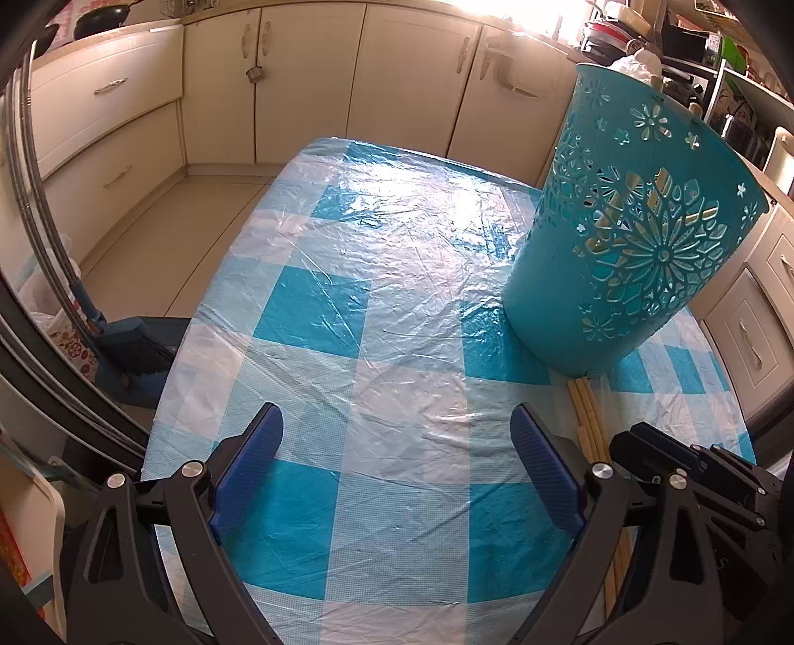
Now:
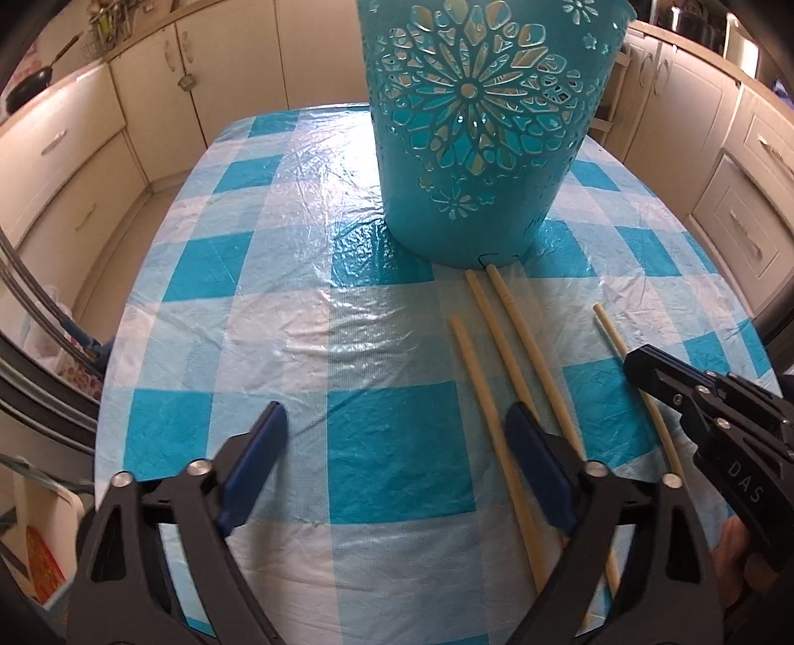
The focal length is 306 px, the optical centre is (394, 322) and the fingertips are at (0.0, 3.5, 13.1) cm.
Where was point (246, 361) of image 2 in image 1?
[381, 442]
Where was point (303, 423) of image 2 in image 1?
[447, 514]
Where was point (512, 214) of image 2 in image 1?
[627, 343]
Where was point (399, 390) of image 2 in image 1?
[528, 484]
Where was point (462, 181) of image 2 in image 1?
[615, 315]
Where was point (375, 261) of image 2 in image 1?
[502, 355]
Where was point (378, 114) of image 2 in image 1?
[564, 228]
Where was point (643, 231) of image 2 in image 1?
[683, 351]
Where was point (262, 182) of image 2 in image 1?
[370, 223]
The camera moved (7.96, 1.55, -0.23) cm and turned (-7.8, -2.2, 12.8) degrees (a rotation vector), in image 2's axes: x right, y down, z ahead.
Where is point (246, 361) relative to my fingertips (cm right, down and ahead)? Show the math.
Same point in image 1: (381, 442)
Lens distortion: too large to triangulate
Depth: about 13.3 cm
Right of the camera: about -7.0 cm
Down from the camera: about 1.9 cm
Offset = (right, down, depth) - fingertips = (-7.0, 1.9, 13.3) - (0.0, 3.5, 13.1) = (-7.0, -1.6, 0.2) cm
If I closed now, would that point be between the fingertips? no
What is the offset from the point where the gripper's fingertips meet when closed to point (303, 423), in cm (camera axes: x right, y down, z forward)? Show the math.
Same point in image 1: (447, 514)
Lens distortion: too large to triangulate
Depth: about 11.8 cm
Right of the camera: about -3.7 cm
Down from the camera: about 4.2 cm
Offset = (right, down, depth) - fingertips = (-3.7, 4.2, 11.8) - (0.0, 3.5, 13.1) = (-3.7, 0.7, -1.3) cm
If I closed now, would that point be between the fingertips? maybe
